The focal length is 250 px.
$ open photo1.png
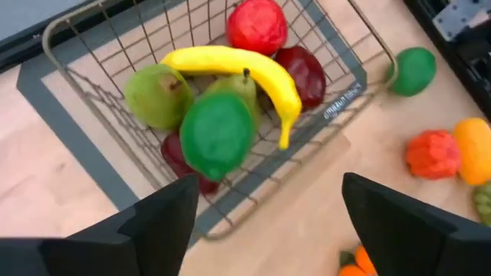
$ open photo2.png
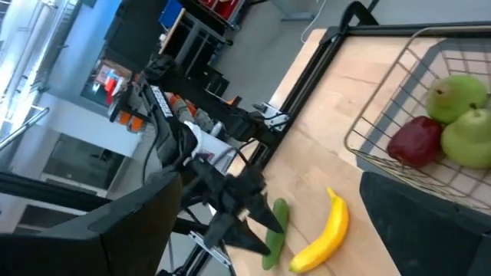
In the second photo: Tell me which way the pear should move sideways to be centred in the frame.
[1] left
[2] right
[1]
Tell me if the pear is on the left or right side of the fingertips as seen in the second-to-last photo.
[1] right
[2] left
[2]
